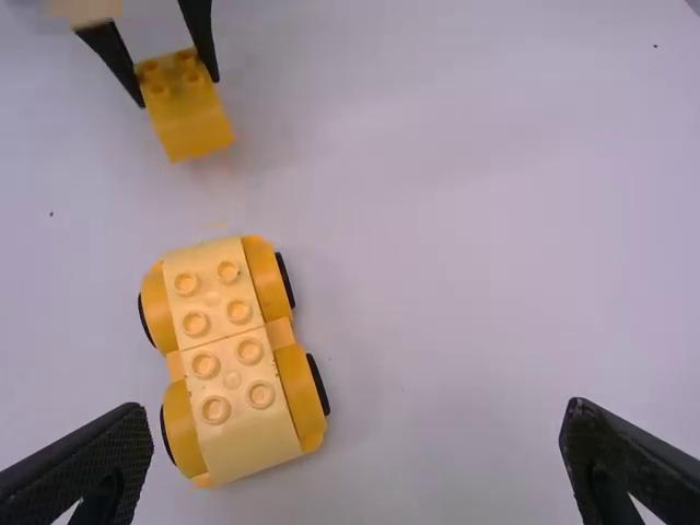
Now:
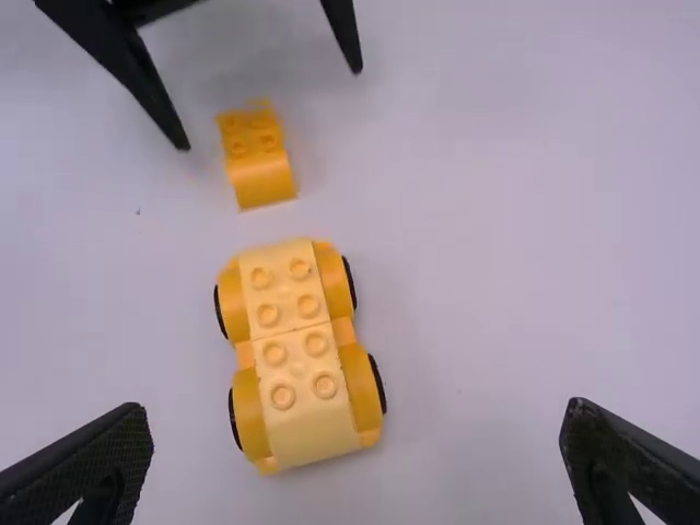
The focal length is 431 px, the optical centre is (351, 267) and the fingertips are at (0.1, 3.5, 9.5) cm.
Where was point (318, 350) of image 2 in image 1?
[252, 357]
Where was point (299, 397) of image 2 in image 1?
[233, 409]
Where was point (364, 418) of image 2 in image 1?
[305, 423]
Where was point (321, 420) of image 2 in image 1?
[257, 431]
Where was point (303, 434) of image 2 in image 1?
[240, 447]
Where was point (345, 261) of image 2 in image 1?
[279, 259]
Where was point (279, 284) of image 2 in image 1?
[207, 290]
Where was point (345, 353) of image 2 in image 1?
[281, 358]
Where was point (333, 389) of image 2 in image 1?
[269, 398]
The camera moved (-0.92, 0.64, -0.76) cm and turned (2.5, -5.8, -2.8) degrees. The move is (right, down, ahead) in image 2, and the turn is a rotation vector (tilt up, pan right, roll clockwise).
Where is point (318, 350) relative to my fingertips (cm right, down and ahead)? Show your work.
Same point in image 1: (252, 357)
Lens distortion: small
With the camera's turn undone = (252, 357) rotated by (-2.5, 5.8, 2.8) degrees = (292, 371)
Shift in x = 292 - 318 = -26 px
Pixels from centre = 292 - 351 = -59 px
Depth = (focal length * move right - pixels from centre * move ahead) / shift = (431 * (-0.92) - (-59) * (-0.76)) / (-26) = (-396.52 - 44.84) / (-26) = -441.36 / (-26) = 17.0 cm
Right of the camera = (x - centre x) * depth / focal length = (318 - 351) * 17.0 / 431 = -1.3 cm
Down from the camera = (y - centre y) * depth / focal length = (350 - 267) * 17.0 / 431 = 3.3 cm
From the fingertips = (right, down, depth) - fingertips = (-1.3, 3.3, 17.0) - (0.1, 3.5, 9.5) = (-1.4, -0.2, 7.5) cm
Would the fingertips close on that exact spot? no
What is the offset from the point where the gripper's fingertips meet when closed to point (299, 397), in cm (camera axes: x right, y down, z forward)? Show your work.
Same point in image 1: (233, 409)
Lens distortion: small
With the camera's turn undone = (233, 409) rotated by (-2.5, 5.8, 2.8) degrees = (270, 422)
Shift in x = 270 - 299 = -29 px
Pixels from centre = 270 - 351 = -81 px
Depth = (focal length * move right - pixels from centre * move ahead) / shift = (431 * (-0.92) - (-81) * (-0.76)) / (-29) = (-396.52 - 61.56) / (-29) = -458.08 / (-29) = 15.8 cm
Right of the camera = (x - centre x) * depth / focal length = (299 - 351) * 15.8 / 431 = -1.9 cm
Down from the camera = (y - centre y) * depth / focal length = (397 - 267) * 15.8 / 431 = 4.8 cm
From the fingertips = (right, down, depth) - fingertips = (-1.9, 4.8, 15.8) - (0.1, 3.5, 9.5) = (-2.0, 1.3, 6.3) cm
Would the fingertips close on that exact spot? no
